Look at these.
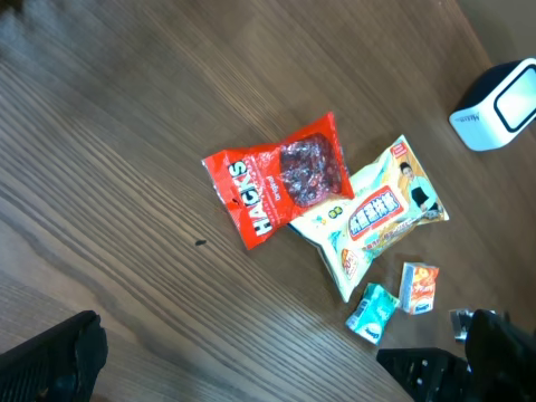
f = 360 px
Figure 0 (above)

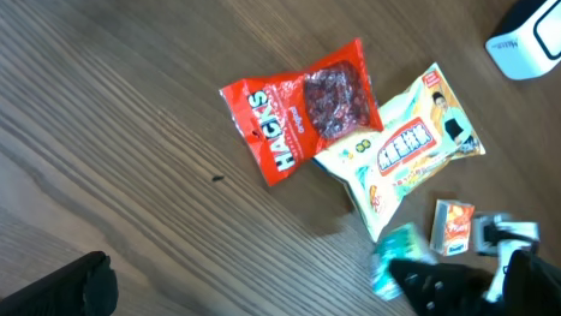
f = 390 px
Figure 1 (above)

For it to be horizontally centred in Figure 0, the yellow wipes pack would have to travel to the left.
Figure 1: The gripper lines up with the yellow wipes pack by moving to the right.
